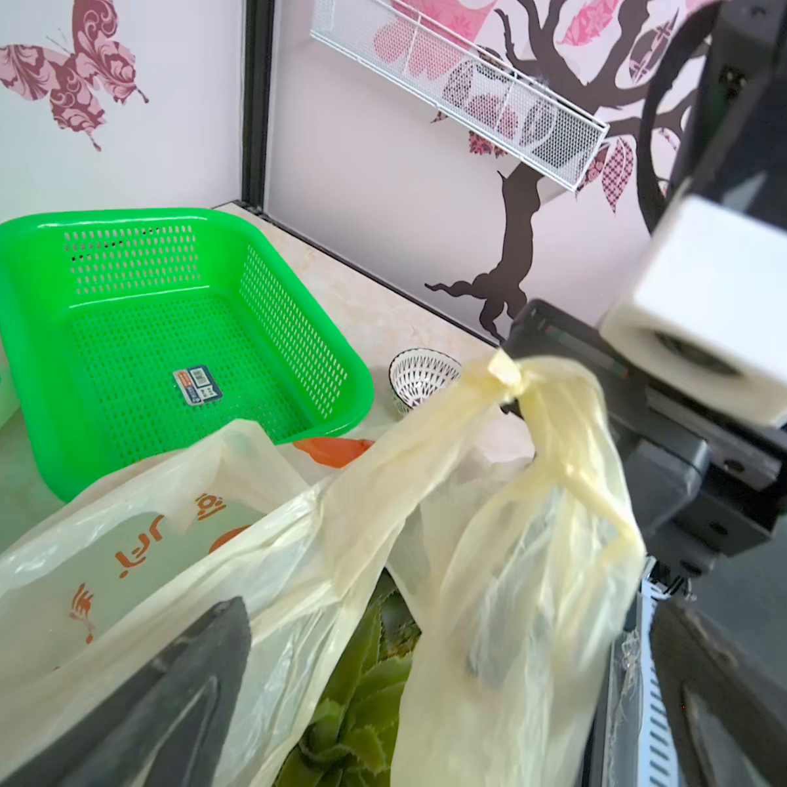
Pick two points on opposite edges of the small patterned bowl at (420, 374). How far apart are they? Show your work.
Actual size ≈ 8.6 cm
Edges: (391, 392), (443, 353)
Apparent size = √((443 - 391)² + (392 - 353)²) = 65 px
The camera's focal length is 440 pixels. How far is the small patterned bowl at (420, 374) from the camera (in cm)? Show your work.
Distance from the camera = focal length · actual size / apparent size = 440 · 8.6 / 65 = 58.2 cm
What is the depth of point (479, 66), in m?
0.619
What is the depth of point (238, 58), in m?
0.706
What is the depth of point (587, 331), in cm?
15.4
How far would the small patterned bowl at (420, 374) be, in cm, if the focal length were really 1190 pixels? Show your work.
Distance from the camera = focal length · actual size / apparent size = 1190 · 8.6 / 65 = 157.4 cm
